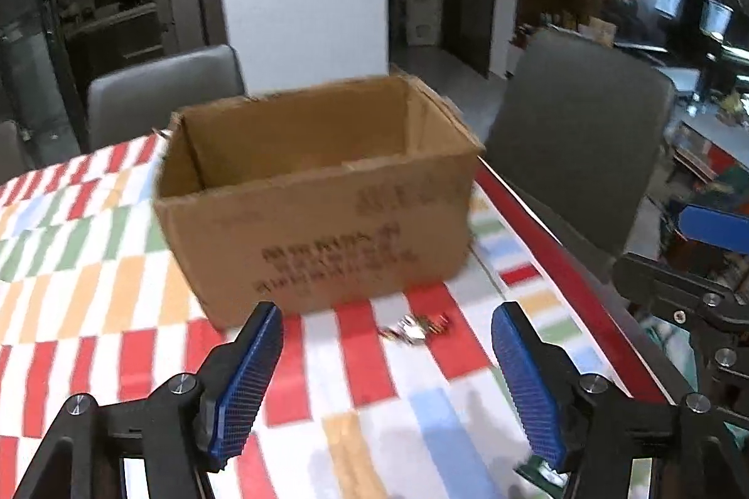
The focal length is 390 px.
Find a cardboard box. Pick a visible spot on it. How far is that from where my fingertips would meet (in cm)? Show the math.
Where the fingertips would meet: at (386, 309), depth ≈ 13.1 cm
Cardboard box: at (309, 199), depth ≈ 24.5 cm
Ahead = object depth - fingertip depth = 24.5 - 13.1 = 11.4 cm
Right of the fingertips ≈ -4.9 cm
Down from the fingertips ≈ -4.1 cm
Total distance = sqrt(ahead^2 + right^2 + down^2) = sqrt(11.4^2 + (-4.9)^2 + (-4.1)^2) = 13.1 cm
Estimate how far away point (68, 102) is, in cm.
117.5
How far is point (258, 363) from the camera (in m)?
0.094
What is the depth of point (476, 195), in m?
0.462
